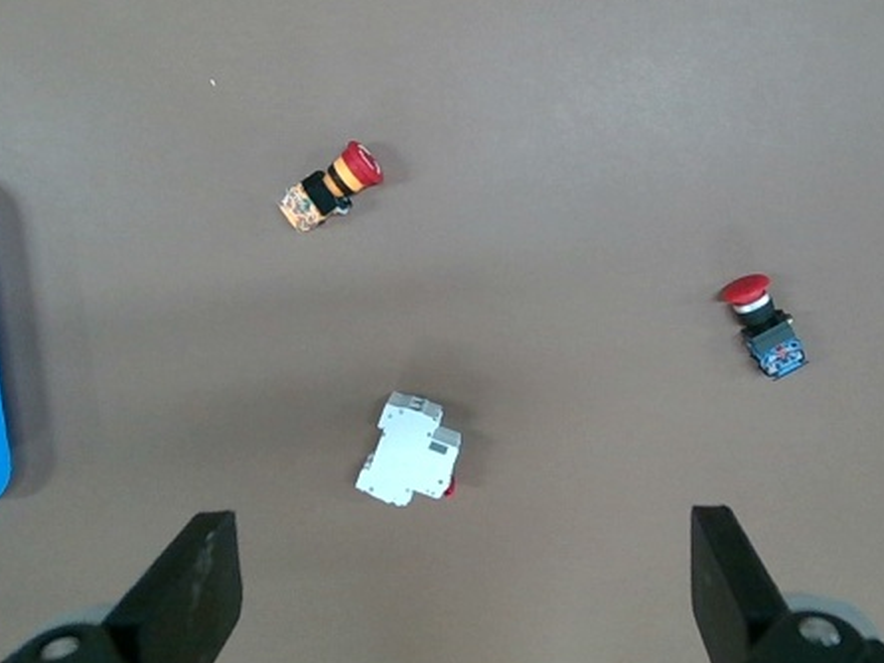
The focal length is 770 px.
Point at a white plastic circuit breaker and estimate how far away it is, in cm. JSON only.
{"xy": [416, 457], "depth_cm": 59.8}
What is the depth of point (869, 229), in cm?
61.6
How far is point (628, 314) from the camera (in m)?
0.623
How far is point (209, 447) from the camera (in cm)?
63.2
